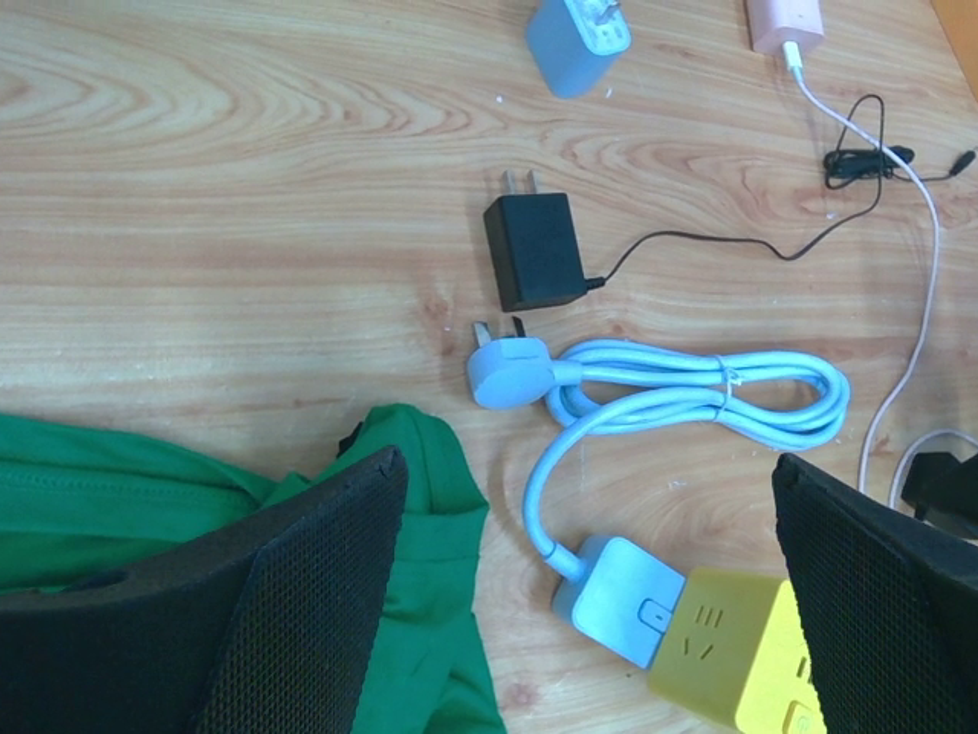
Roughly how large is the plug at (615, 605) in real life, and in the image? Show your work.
Physical size ≈ 4.3 cm
Edges: (596, 641), (645, 551)
Size in pixels = sqrt((645 - 596)^2 + (641 - 551)^2) = 102 px
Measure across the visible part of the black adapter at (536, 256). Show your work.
Physical size ≈ 5.1 cm
Edges: (524, 193), (547, 306)
Size in pixels = sqrt((547 - 524)^2 + (306 - 193)^2) = 115 px
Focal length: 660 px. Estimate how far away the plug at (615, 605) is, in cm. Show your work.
Distance = focal length * physical size / size in pixels = 660 * 4.3 / 102 = 27.8 cm
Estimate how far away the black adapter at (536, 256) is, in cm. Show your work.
Distance = focal length * physical size / size in pixels = 660 * 5.1 / 115 = 29.3 cm
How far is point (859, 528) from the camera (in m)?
0.098
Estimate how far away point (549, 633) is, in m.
0.299
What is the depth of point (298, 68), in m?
0.282
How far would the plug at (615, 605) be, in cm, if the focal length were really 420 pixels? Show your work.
Distance = focal length * physical size / size in pixels = 420 * 4.3 / 102 = 17.7 cm
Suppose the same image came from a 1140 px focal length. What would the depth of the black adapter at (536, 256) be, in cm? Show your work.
Distance = focal length * physical size / size in pixels = 1140 * 5.1 / 115 = 50.6 cm
